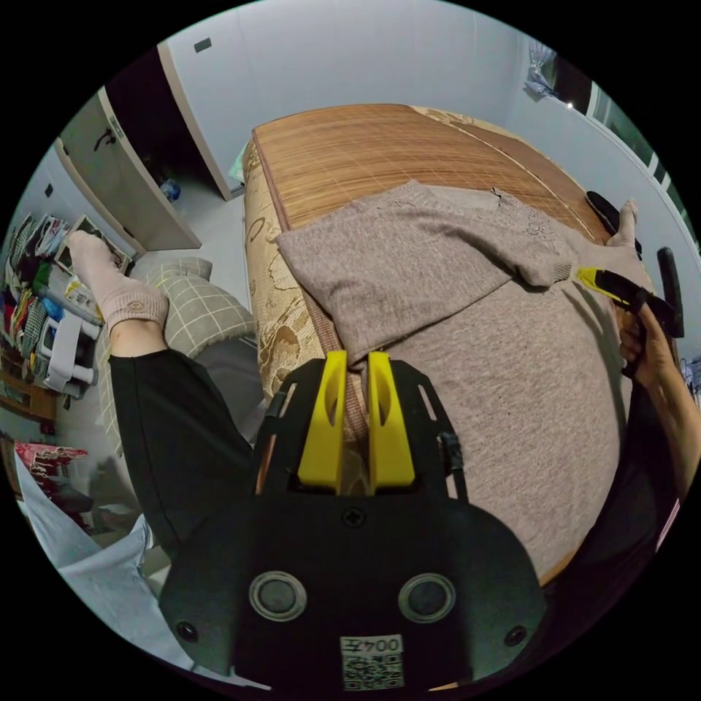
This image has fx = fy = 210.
### How far away does the spot at (536, 378) sit from the point where this was shot?
Estimated at 7.9 in.

### Depth to the spot at (510, 351), please.
Roughly 8.4 in.

### Guess how far the spot at (442, 278) is from the lens.
The camera is 9.3 in from the spot at (442, 278).

### Check whether the distance from the camera to the spot at (389, 225) exceeds 4 in. Return a boolean.
true

### Range to the spot at (418, 227)?
I'd say 10.3 in.

### depth of the spot at (367, 301)
The depth is 8.8 in.

### In this picture, how far from the camera is the spot at (505, 466)?
Maybe 6.8 in.

